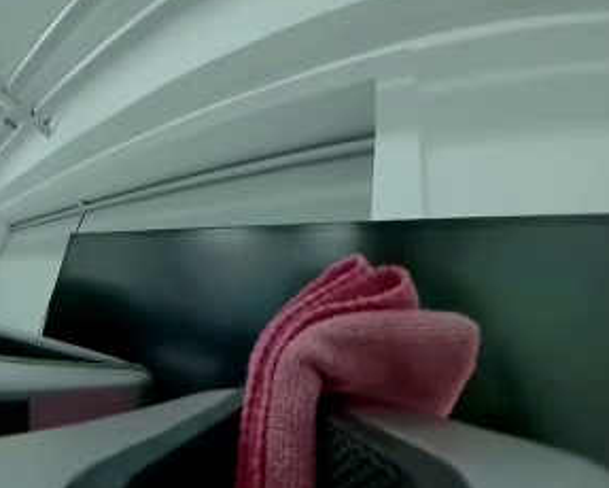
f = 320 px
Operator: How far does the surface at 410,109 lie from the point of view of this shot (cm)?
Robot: The depth is 65.3 cm.
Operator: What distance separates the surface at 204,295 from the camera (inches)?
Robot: The surface at 204,295 sits about 9.5 in away.
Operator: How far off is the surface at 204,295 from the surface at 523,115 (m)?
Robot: Somewhere around 0.671 m.
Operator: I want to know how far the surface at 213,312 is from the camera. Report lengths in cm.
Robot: It's 23.3 cm away.
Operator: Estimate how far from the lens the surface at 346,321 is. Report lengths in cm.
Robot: The depth is 9.9 cm.
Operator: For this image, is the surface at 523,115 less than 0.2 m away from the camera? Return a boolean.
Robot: false
